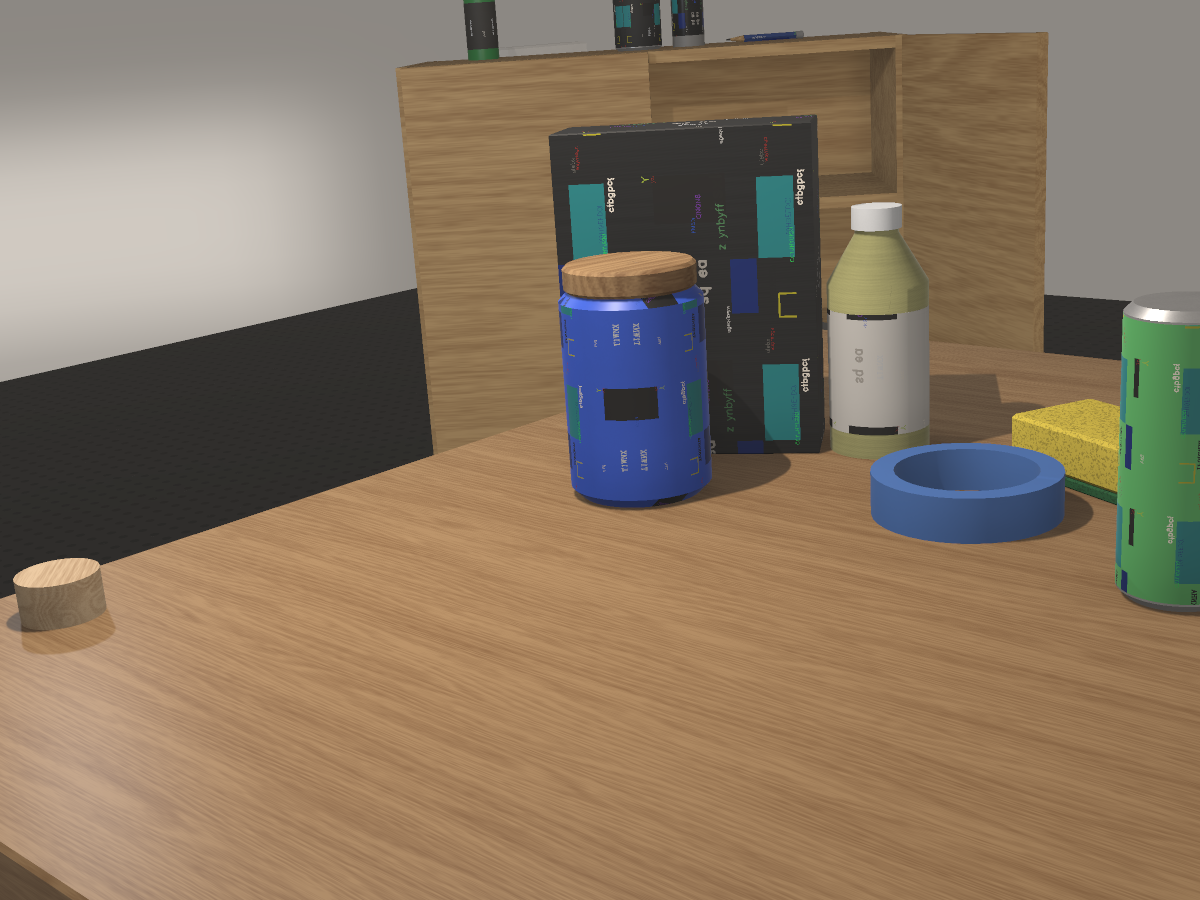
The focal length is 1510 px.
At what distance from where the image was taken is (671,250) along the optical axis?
914 millimetres

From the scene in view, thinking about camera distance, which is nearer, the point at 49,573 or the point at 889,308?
the point at 49,573

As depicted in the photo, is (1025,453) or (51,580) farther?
(1025,453)

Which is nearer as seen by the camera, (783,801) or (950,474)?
(783,801)

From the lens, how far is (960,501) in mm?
757

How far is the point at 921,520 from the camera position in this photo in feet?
2.524

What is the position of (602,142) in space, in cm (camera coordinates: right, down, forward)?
(0.2, -18.4, 90.3)

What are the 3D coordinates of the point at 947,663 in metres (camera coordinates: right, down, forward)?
(0.144, 0.089, 0.628)

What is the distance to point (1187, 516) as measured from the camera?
646mm

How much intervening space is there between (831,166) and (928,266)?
369 mm

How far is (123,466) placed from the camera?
4108 mm

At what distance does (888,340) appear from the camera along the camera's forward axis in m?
0.891

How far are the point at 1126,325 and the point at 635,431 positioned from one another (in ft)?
0.921

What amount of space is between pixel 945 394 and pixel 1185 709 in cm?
49.5

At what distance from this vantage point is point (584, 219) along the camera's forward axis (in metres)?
0.919

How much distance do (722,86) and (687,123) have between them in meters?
1.398

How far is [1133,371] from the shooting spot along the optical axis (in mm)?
647
